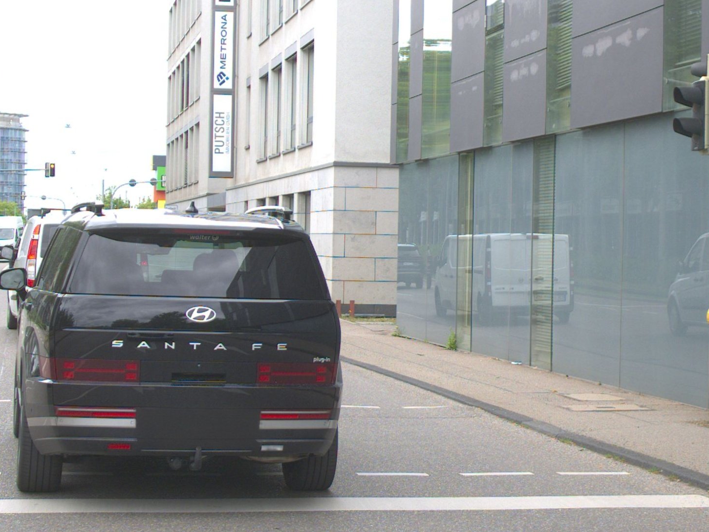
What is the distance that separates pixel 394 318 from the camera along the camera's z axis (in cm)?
3601

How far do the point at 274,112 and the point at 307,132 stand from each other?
545 centimetres

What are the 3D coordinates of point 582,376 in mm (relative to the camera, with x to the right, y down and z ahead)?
(2723, 1311, 20042)

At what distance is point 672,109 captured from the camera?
55.3ft

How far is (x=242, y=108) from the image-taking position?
54.6 meters

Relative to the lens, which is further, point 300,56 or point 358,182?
point 300,56

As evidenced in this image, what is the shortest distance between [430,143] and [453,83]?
1.13 metres

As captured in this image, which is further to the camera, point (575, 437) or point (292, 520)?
point (575, 437)

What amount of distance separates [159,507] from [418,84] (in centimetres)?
2092

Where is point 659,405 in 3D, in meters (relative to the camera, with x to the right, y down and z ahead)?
(3.10, 1.41, 17.06)

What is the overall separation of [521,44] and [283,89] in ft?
89.5

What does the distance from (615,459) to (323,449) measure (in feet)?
13.7

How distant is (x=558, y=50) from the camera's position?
20833 mm

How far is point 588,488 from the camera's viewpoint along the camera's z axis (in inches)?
436

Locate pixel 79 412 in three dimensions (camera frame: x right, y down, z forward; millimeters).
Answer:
(-1433, 758, 8716)

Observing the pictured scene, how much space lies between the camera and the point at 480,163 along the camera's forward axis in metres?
25.6

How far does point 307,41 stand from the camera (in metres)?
42.6

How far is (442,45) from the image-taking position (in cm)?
2760

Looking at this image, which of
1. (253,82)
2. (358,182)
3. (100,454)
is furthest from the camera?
(253,82)

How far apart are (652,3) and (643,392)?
13.5 feet

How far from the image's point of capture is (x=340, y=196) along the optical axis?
37.0 m

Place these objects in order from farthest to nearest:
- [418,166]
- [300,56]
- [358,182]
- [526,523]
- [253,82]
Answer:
1. [253,82]
2. [300,56]
3. [358,182]
4. [418,166]
5. [526,523]
